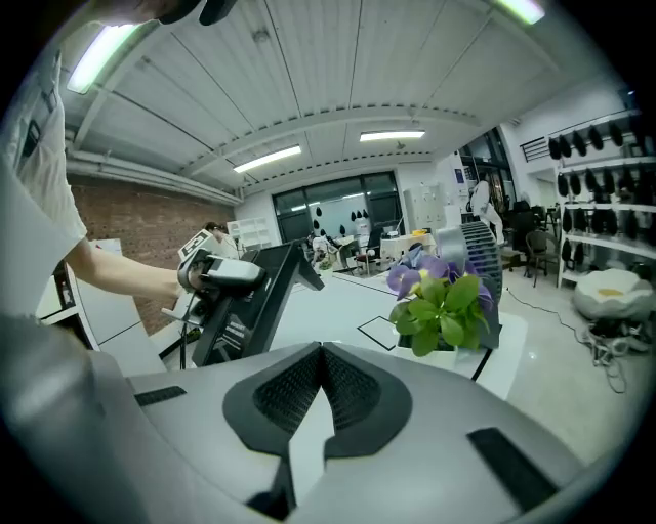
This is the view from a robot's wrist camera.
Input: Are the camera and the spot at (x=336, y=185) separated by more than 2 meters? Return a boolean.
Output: true
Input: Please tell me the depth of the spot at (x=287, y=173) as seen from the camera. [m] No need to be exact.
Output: ~3.8 meters
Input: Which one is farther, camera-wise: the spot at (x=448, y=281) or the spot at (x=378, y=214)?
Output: the spot at (x=378, y=214)
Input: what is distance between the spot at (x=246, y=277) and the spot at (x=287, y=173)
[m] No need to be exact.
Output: ~4.5 meters
